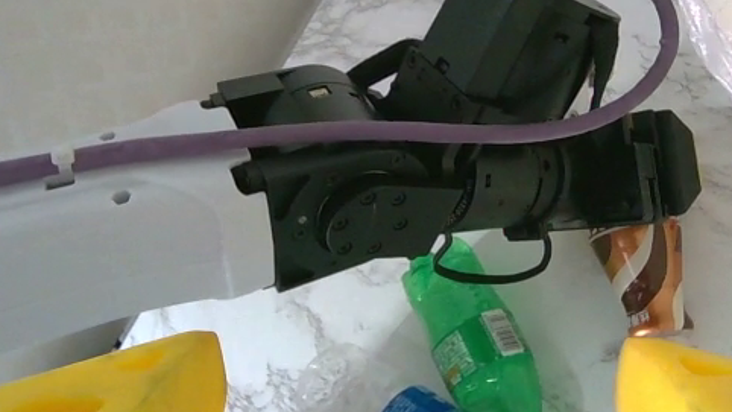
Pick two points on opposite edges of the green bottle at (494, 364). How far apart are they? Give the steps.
Physical size ≈ 5.7 cm
Opposite edges: (447, 387), (529, 349)
Size in pixels = √((529 - 447)² + (387 - 349)²) = 90 px
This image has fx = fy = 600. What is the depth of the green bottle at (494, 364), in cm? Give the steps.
Distance = focal length × physical size / size in pixels = 600 × 5.7 / 90 = 38.0 cm
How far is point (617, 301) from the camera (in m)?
0.40
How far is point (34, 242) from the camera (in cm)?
17.4
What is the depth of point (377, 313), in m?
0.48
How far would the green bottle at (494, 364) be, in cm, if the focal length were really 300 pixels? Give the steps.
Distance = focal length × physical size / size in pixels = 300 × 5.7 / 90 = 19.0 cm
